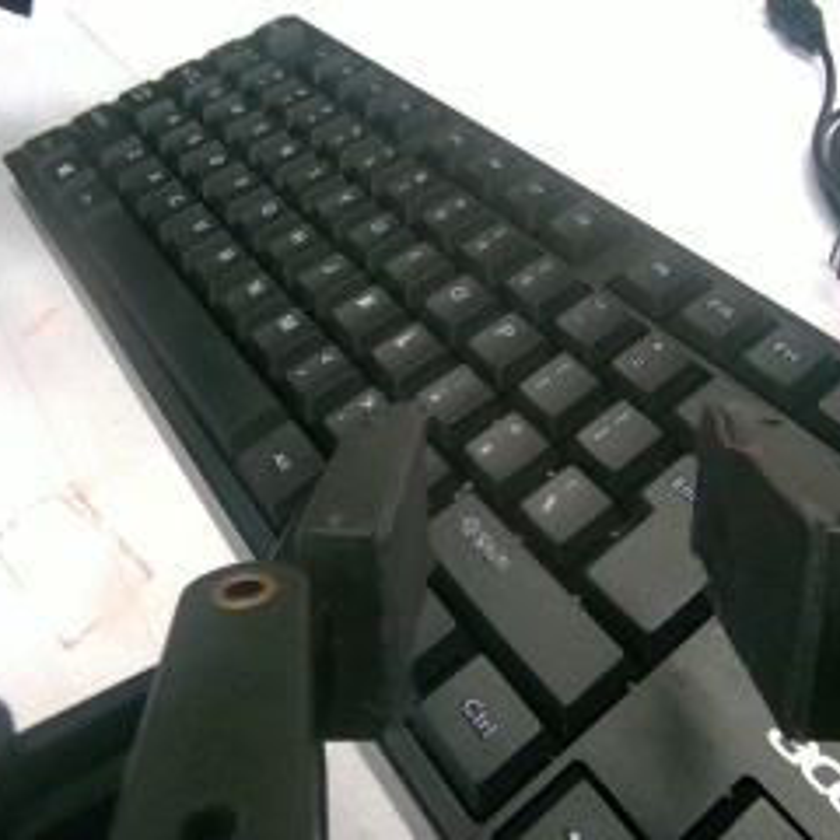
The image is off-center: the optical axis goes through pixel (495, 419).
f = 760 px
Tell me the x, y and z of the Ctrl key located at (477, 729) as seen from the camera, in centimeters, with x right, y down, z forward.

(-0.3, 5.2, 12.7)

